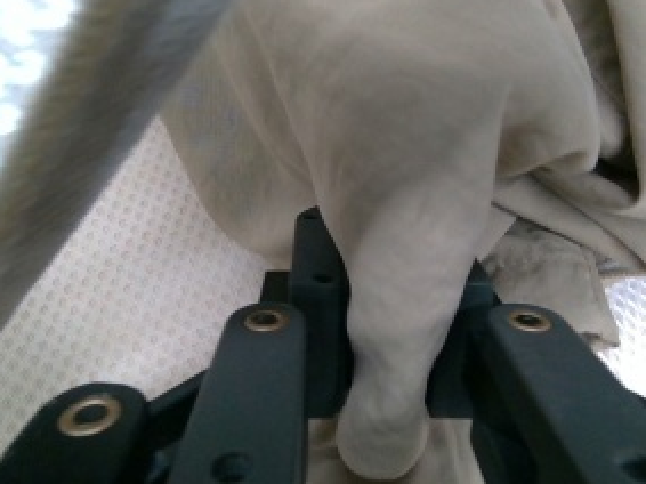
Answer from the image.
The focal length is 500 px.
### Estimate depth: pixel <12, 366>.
0.131 m

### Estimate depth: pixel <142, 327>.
0.134 m

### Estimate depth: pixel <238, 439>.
0.051 m

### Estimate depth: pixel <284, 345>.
0.066 m

